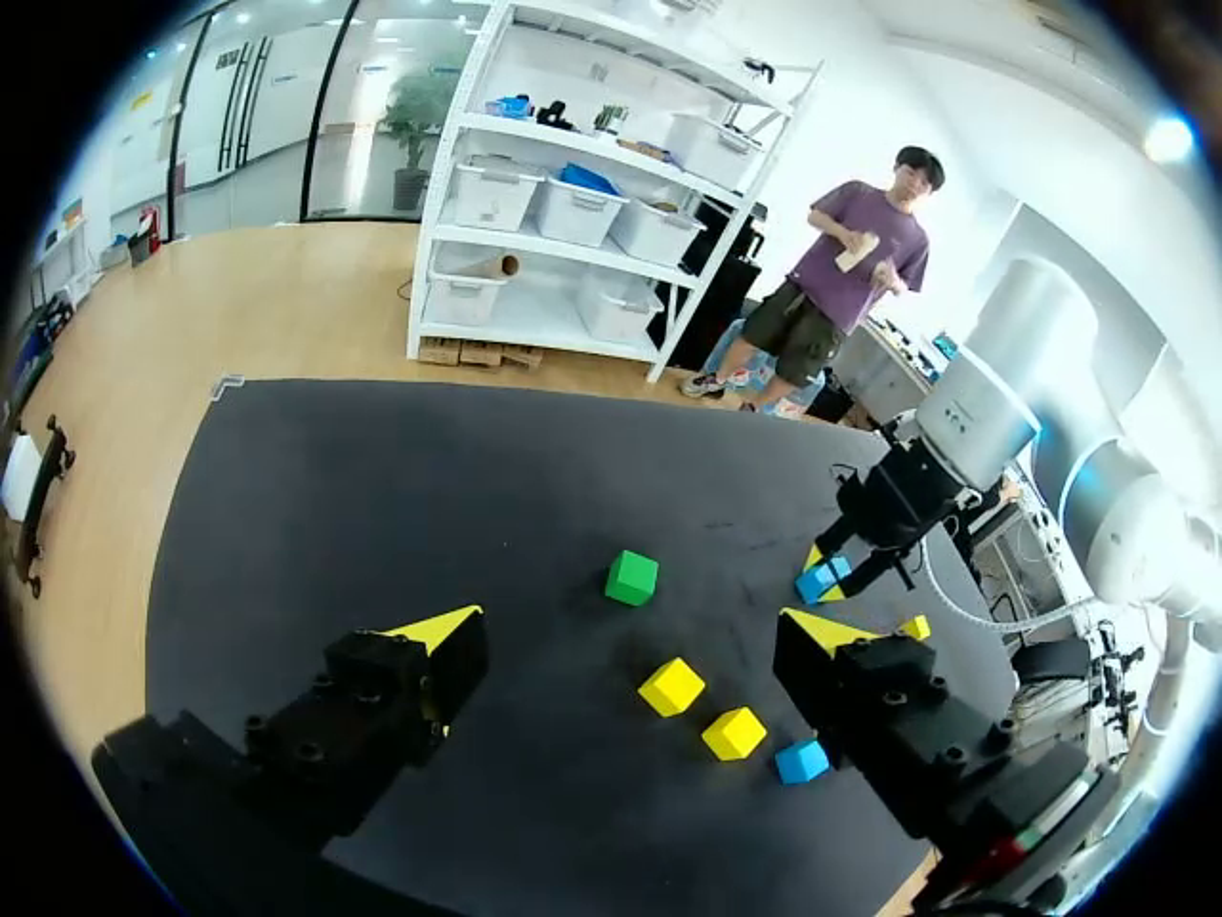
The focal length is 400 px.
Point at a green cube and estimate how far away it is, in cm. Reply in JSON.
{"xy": [632, 575], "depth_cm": 29.4}
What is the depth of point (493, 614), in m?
0.259
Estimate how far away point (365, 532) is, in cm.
25.1
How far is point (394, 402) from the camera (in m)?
0.338
